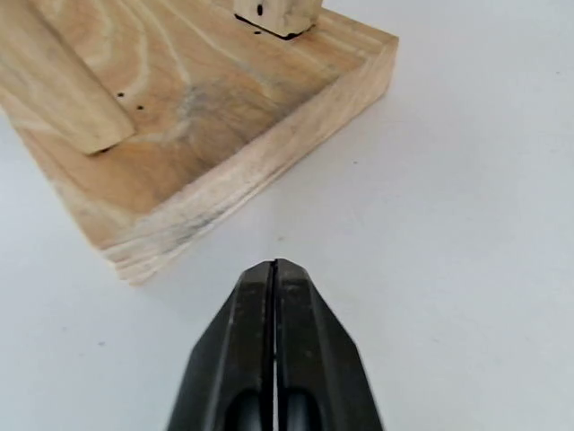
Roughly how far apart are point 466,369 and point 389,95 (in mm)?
145

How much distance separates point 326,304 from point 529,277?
0.097 meters

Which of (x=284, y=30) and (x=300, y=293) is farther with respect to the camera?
(x=284, y=30)

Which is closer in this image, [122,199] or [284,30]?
[122,199]

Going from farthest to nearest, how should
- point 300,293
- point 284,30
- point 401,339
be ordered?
point 284,30, point 401,339, point 300,293

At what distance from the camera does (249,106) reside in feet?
0.403

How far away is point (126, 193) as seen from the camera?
10.3 cm

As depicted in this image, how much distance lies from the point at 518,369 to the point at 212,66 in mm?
182

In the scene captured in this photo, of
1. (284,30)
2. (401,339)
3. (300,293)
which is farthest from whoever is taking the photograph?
(284,30)

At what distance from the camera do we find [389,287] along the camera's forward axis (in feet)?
0.357

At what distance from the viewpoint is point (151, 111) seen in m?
0.122

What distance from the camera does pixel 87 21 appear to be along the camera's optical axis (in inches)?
6.42

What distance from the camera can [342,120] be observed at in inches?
5.78

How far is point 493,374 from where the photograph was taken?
94mm

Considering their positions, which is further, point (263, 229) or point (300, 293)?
point (263, 229)

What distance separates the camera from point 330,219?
124 mm

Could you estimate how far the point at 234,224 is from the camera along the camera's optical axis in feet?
0.404

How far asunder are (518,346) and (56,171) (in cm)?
18.7

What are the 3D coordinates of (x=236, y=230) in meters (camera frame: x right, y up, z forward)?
(-0.021, 0.004, 0.122)

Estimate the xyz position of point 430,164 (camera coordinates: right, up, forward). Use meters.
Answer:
(0.074, 0.037, 0.136)

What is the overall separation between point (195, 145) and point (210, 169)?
1.5 centimetres

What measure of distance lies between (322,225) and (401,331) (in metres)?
0.053

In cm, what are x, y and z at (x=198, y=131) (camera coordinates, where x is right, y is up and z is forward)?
(-3.6, 4.6, 11.6)
